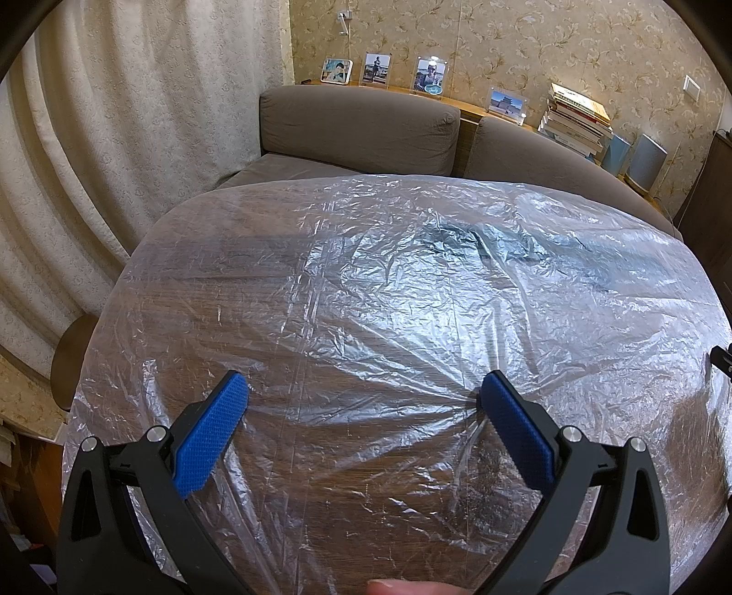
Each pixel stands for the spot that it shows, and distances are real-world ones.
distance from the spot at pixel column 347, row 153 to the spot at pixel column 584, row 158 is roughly 89.5 centimetres
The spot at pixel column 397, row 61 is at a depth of 84.3 centimetres.
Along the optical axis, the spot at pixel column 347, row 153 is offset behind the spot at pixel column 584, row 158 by 39.2 centimetres.
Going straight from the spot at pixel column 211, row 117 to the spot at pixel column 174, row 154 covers 21.7 centimetres.
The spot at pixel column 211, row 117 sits 85.2 centimetres from the camera.
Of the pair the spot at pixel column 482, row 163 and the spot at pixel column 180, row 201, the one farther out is the spot at pixel column 180, row 201.
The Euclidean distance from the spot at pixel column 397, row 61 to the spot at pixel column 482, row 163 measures 59.5 centimetres.
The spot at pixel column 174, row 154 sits 81.7 centimetres from the camera.
